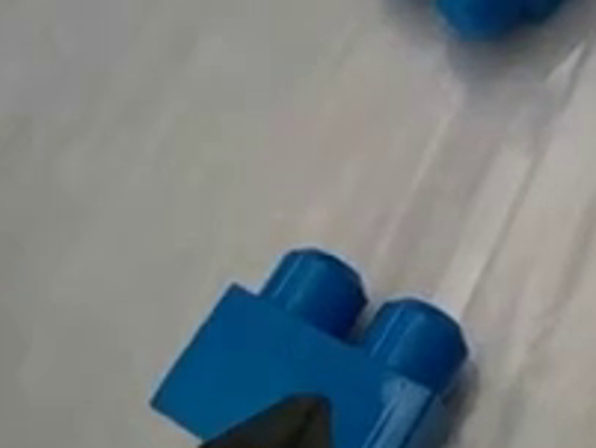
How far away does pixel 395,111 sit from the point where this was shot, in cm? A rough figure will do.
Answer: 31 cm
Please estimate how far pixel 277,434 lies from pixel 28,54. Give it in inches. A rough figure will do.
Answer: 11 in
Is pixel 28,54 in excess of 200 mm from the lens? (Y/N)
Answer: Y
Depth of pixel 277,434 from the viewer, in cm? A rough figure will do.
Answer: 9 cm
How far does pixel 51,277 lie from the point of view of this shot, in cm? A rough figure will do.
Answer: 31 cm
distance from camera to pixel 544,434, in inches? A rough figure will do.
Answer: 10 in
